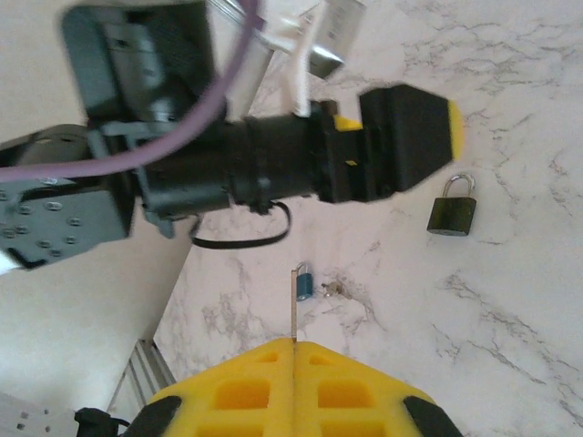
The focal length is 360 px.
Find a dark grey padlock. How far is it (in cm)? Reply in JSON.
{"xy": [452, 214], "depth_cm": 26.9}
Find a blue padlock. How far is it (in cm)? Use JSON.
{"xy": [304, 281], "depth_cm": 38.2}
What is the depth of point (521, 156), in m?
0.256
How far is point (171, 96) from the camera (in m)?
0.170
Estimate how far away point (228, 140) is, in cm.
20.8
